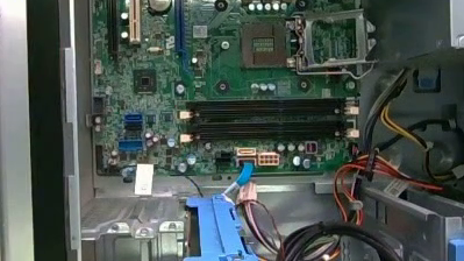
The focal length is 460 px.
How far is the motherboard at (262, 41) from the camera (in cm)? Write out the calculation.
Actual size ≈ 24.9 cm
Edges: (92, 43), (371, 40)
Size in the image = √((371 − 92)² + (43 − 40)²) = 279 px
Depth = focal length × actual size ÷ size in the image = 460 × 24.9 ÷ 279 = 41.1 cm
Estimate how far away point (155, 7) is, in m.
0.418
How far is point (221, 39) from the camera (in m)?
0.424
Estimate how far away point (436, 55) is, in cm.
32.3
